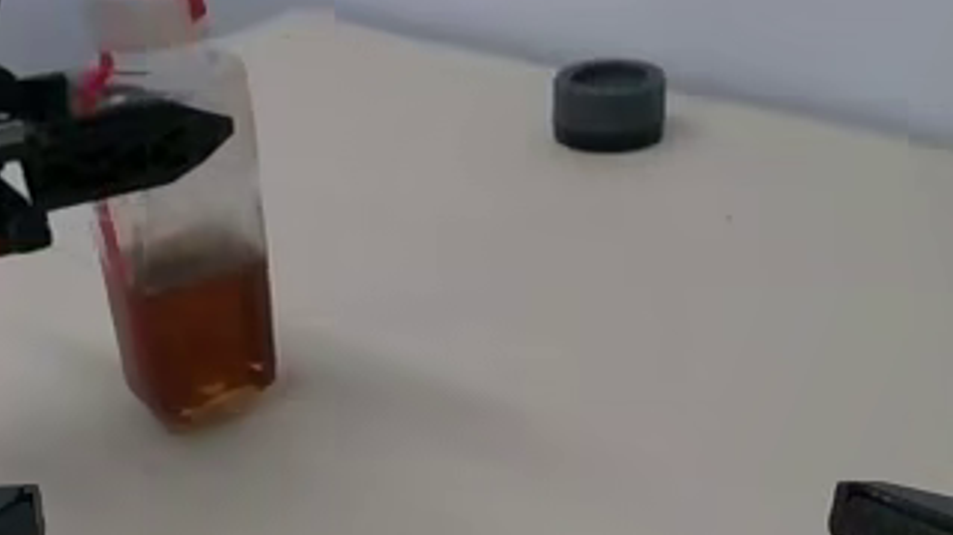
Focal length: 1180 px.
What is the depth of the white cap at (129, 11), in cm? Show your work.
True size ≈ 3.8 cm
Opposite edges: (88, 11), (204, 11)
Size in pixels = 204 - 88 = 116 px
Depth = focal length * true size / size in pixels = 1180 * 3.8 / 116 = 38.7 cm
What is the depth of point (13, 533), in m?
0.095
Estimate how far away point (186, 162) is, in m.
0.395
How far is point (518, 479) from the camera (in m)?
0.413
